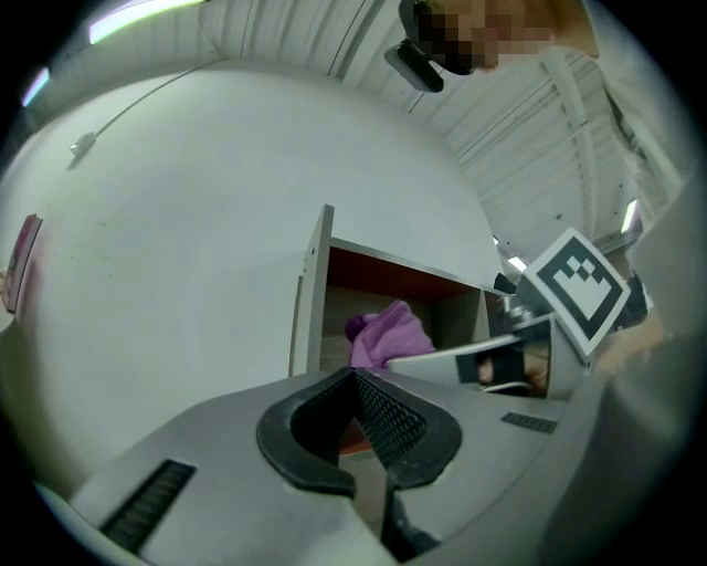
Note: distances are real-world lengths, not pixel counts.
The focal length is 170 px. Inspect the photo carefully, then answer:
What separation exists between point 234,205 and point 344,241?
26.4cm

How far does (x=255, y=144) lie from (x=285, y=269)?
1.202 feet

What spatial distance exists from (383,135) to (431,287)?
733mm

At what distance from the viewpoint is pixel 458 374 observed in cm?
8.8

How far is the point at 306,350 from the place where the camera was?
0.13 meters

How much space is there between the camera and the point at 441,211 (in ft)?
1.83

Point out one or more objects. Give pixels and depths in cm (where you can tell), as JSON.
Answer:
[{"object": "ribbed white ceiling", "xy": [530, 123]}, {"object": "cloth", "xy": [387, 337], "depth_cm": 14.6}, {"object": "plain white wall", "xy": [200, 222]}, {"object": "pale side wall", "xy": [312, 300], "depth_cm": 14.9}]

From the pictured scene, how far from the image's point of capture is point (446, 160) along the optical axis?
849mm

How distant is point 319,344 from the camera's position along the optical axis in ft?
0.46

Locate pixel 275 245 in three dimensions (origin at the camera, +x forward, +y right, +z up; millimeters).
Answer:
(285, -141, 69)

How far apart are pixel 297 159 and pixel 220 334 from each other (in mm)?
427

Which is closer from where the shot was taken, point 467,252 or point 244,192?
point 244,192

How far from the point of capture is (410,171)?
0.56m

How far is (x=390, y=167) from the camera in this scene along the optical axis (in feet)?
1.67

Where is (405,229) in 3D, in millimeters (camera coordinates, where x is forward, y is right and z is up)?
(438, 147, 151)

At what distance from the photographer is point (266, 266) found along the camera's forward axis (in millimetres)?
270

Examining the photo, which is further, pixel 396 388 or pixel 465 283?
pixel 465 283

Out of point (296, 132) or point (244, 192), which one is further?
point (296, 132)
